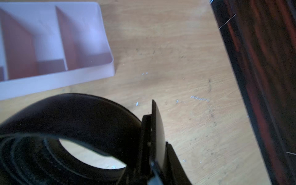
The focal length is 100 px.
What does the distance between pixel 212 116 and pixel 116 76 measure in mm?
299

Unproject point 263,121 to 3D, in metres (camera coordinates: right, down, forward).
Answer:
(0.391, 0.093, 0.351)

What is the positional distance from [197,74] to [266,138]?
12.62 inches

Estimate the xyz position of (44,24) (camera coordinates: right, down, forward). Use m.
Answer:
(-0.204, -0.123, 0.202)

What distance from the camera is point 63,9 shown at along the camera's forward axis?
0.620 feet

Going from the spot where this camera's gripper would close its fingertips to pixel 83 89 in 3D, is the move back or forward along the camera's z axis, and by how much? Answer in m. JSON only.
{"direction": "forward", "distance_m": 0.132}

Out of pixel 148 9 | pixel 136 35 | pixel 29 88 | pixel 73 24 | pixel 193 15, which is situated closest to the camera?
pixel 29 88

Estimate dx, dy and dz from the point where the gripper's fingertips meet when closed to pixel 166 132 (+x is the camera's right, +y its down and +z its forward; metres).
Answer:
(0.045, 0.046, 0.169)

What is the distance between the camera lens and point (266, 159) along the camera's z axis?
0.347m

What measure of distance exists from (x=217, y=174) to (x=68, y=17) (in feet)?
1.641

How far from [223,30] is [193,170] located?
0.487m

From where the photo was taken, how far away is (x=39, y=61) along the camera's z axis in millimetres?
213

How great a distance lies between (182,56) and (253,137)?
0.348 meters

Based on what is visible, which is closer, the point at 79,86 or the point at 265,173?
the point at 79,86

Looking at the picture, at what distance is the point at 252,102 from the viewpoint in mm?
368

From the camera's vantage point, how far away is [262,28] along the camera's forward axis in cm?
31.5

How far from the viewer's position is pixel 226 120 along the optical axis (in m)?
0.330

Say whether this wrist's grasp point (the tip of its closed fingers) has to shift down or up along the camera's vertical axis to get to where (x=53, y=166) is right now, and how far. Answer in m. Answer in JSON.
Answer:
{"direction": "down", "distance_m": 0.021}

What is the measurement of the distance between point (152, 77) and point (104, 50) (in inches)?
5.41

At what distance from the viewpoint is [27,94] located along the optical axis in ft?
0.645

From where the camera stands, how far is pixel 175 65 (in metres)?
0.312

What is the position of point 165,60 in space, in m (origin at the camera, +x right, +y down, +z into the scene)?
(0.050, -0.085, 0.305)

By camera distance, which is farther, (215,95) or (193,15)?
(193,15)

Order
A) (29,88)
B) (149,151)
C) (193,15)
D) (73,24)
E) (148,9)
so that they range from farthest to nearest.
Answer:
(193,15), (148,9), (73,24), (29,88), (149,151)

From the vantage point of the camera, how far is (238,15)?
0.365 meters

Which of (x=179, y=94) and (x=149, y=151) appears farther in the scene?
(x=179, y=94)

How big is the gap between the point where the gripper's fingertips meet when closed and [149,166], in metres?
0.041
